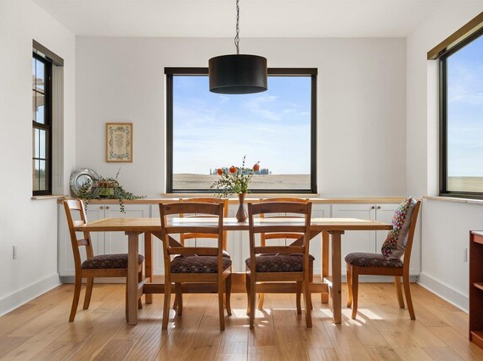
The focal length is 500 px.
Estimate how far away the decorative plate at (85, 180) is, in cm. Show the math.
Endpoints: (71, 191), (97, 172)
Physical size: about 35.6 cm
Size in the image = sqrt((97 - 71)^2 + (191 - 172)^2) = 32 px
Depth = focal length * physical size / size in the image = 500 * 35.6 / 32 = 556.2 cm
